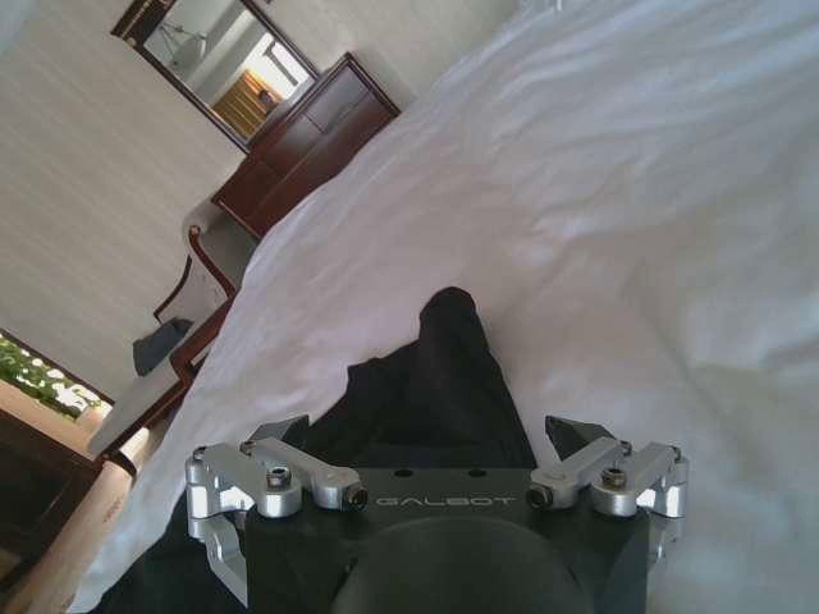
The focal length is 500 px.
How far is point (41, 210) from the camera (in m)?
3.212
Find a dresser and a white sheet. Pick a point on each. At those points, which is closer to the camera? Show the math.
Dresser: pixel (302, 147), depth ≈ 273.4 cm
White sheet: pixel (607, 173), depth ≈ 37.1 cm
Depths: 37.1 < 273.4
Closer to the camera: white sheet
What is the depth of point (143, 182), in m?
3.183
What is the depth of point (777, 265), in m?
0.214
